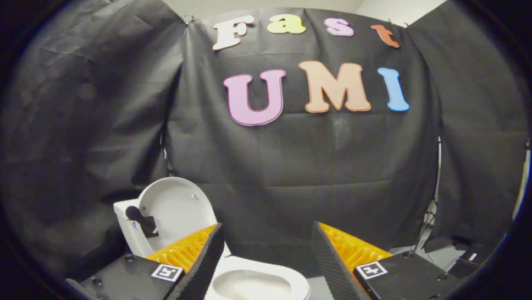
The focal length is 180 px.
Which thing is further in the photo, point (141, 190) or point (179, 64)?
point (179, 64)

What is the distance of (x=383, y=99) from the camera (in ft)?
2.550

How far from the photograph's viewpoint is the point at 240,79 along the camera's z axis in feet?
2.796

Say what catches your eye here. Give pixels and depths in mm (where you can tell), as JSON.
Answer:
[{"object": "lid", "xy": [173, 210]}, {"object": "toilet", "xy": [256, 295]}, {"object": "tank", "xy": [130, 232], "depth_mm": 372}]

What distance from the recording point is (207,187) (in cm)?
87.1

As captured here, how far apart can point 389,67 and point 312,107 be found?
62.5 cm

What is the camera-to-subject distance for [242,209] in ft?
2.776

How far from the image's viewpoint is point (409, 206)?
750 millimetres

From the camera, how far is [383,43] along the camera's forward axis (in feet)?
2.555

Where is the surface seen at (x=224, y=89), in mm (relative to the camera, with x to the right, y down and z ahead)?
(-216, -360, 871)

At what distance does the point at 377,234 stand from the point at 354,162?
1.697 ft

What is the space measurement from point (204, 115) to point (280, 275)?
88.4cm

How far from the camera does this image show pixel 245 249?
836mm

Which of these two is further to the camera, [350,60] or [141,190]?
[350,60]

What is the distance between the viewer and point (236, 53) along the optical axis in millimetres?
858

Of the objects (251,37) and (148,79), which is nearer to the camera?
(148,79)

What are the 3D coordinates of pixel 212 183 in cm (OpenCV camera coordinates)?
(-27.3, 19.3, 87.1)

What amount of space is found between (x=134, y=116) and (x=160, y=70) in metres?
0.350
